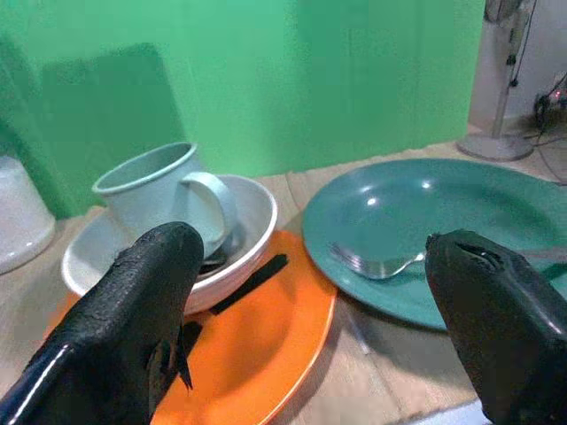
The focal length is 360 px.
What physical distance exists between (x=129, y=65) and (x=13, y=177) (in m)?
0.164

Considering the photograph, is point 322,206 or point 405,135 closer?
point 322,206

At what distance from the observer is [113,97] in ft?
1.262

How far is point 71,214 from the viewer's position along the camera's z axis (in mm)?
440

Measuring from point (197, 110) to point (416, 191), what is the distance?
25.4 cm

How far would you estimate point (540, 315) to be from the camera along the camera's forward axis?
6.3 centimetres

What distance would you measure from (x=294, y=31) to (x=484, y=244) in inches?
14.29

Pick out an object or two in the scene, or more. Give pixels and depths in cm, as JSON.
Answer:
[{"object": "white bowl", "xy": [240, 240], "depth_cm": 29.1}, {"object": "pale green mug", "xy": [160, 196], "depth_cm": 23.7}, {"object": "orange plate", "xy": [267, 355], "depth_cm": 24.3}]

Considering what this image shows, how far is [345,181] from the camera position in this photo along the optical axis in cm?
37.1

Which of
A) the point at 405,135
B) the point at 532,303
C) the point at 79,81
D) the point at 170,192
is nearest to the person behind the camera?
the point at 532,303

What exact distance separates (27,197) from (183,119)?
18.3 cm

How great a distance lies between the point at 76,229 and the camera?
430 mm

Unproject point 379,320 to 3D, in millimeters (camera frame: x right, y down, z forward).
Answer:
(65, 75, 259)

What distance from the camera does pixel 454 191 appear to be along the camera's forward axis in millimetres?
356

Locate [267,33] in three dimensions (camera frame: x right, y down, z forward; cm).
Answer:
(-2.1, -19.1, 37.8)

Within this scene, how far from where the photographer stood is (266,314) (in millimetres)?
270

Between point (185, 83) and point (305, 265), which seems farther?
point (185, 83)

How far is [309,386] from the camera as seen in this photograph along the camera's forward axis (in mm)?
226
